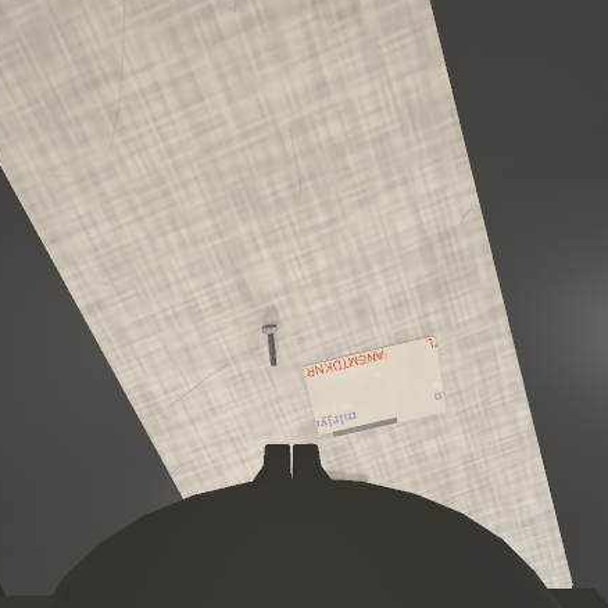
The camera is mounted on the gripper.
Input: How far away from the fingertips is the bolt located at (271,342)? (in meters)
Output: approximately 0.107 meters
Input: What planar nudge makes the fingers point straight at pixel (439,493)? (in meters)
Output: 0.108 meters to the right and 0.105 meters down
Input: In the approach direction, what's the distance between the fingertips and the card located at (375,387)? (in meters)
Output: approximately 0.112 meters
Input: pointing line of jaws within 0.03 meters of the card located at (375,387)
(yes/no)
Output: no
Input: Would you say pixel (371,149) is left or right of the gripper?
Output: right
Input: Is the fingertip distance to pixel (264,186) shorter than 0.082 meters? (yes/no)
Output: no
Input: Would the hand remain short of pixel (371,149) following a 0.23 meters forward move along its axis? (yes/no)
Output: no
Input: How much more forward travel do the fingers need to be level with pixel (439,493)? (in meters)
Output: approximately 0.113 meters
